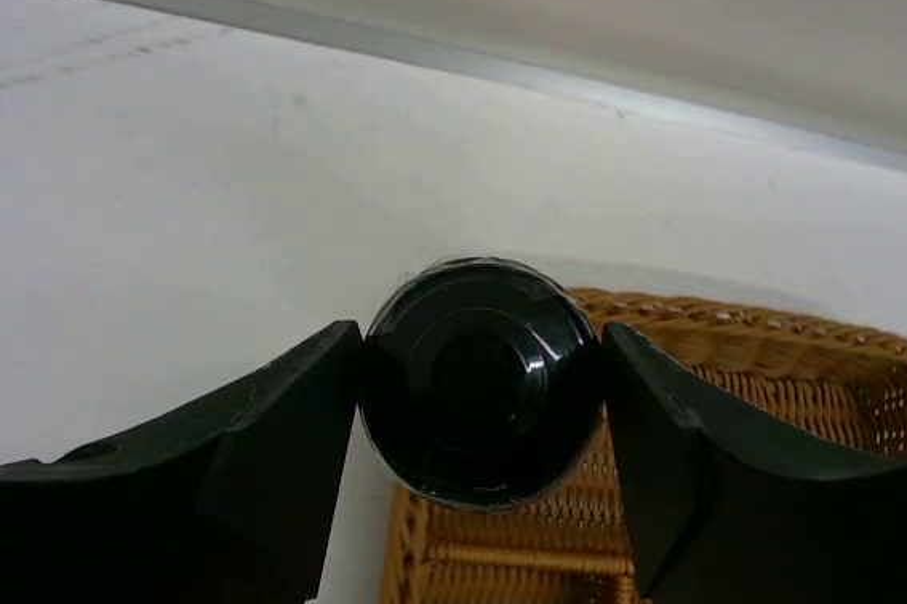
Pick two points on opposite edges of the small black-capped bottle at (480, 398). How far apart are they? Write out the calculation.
True size ≈ 5.7 cm
Edge pixels: (480, 258), (480, 508)
Apparent size = 508 − 258 = 250 px
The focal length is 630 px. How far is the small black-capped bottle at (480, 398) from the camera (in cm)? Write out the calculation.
Depth = focal length × true size / apparent size = 630 × 5.7 / 250 = 14.4 cm
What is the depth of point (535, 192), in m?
0.402
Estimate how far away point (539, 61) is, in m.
0.440
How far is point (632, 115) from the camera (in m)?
0.436
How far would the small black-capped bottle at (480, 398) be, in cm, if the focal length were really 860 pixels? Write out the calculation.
Depth = focal length × true size / apparent size = 860 × 5.7 / 250 = 19.6 cm
